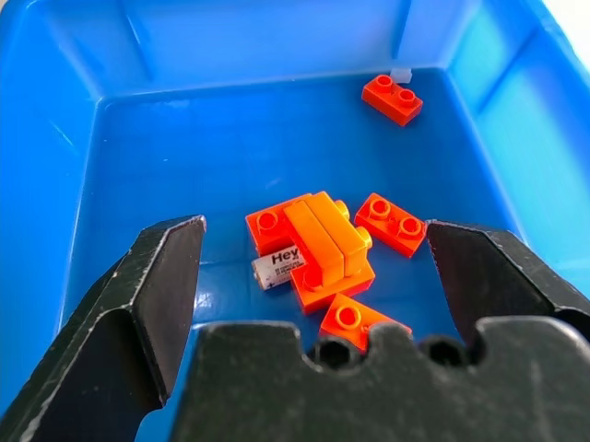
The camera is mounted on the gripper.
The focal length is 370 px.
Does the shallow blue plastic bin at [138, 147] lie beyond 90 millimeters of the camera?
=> yes
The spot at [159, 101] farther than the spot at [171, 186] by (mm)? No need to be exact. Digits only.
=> 29
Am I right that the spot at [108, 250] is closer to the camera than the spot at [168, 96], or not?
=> yes
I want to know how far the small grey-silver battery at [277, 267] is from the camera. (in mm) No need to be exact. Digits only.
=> 155
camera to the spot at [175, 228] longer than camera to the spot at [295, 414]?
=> yes
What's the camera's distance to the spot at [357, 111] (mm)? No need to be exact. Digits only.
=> 215
